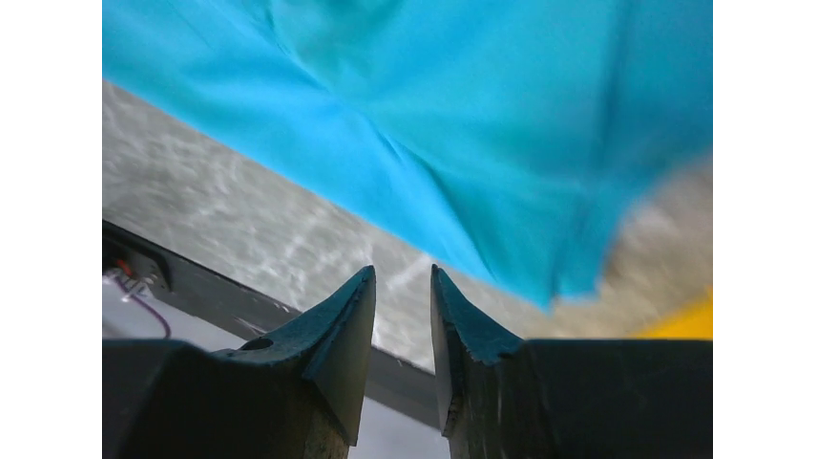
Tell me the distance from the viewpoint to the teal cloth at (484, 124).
Approximately 17.9 cm
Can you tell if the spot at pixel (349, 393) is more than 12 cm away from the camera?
No
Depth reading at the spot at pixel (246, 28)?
Approximately 19.1 cm
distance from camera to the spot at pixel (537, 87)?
Approximately 16.1 cm
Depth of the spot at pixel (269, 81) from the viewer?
Approximately 20.8 cm
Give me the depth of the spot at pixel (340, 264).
Approximately 30.7 cm
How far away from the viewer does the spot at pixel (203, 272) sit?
Approximately 40.7 cm
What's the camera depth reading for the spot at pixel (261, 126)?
Approximately 23.3 cm
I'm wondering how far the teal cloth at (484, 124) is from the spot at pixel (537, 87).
Approximately 2.9 cm
